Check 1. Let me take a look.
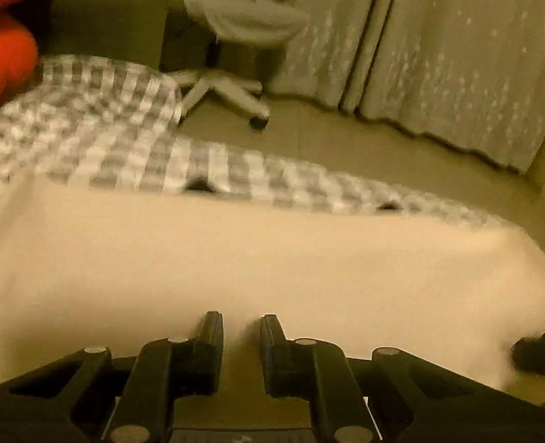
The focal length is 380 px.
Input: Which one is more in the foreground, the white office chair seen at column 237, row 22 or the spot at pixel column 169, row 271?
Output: the spot at pixel column 169, row 271
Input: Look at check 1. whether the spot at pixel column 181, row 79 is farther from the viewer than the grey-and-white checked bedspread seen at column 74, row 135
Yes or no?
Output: yes
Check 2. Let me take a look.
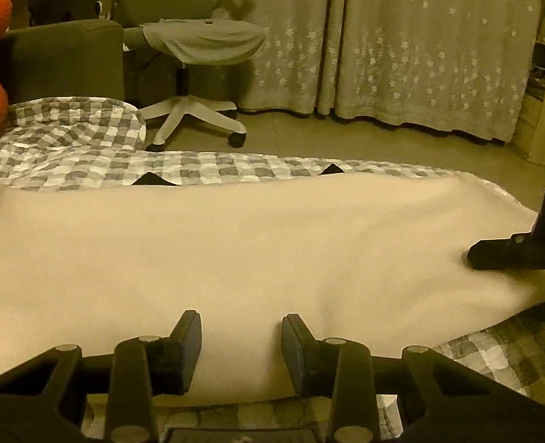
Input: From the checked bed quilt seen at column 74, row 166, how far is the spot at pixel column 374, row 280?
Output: 0.283 m
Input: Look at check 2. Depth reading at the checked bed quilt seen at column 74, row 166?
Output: 0.322 m
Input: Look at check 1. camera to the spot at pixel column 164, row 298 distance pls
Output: 0.173 m
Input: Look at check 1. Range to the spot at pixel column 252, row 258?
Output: 0.210 m
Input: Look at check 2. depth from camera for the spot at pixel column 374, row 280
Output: 0.202 m
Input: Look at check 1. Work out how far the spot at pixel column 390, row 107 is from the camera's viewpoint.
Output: 1.790 m
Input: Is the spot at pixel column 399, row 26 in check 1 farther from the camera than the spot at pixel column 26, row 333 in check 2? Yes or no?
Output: yes
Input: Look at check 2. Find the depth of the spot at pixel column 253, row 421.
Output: 0.149 m
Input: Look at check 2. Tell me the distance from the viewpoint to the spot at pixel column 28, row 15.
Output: 1.201 m
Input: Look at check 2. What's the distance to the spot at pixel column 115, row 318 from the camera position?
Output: 0.154 m
